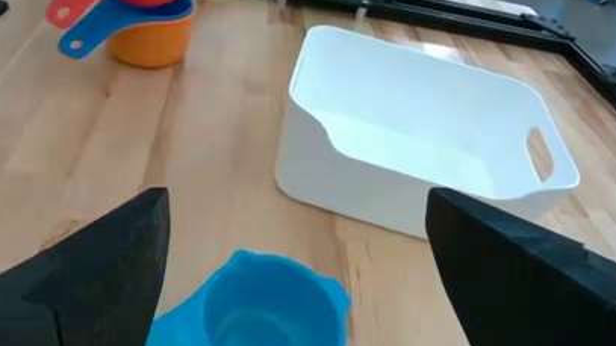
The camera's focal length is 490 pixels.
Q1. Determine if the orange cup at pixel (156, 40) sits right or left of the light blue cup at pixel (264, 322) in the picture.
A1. left

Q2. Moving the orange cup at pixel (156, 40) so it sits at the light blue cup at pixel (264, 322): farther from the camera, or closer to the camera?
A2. closer

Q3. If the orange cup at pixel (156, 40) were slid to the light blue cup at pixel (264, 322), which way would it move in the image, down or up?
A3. down

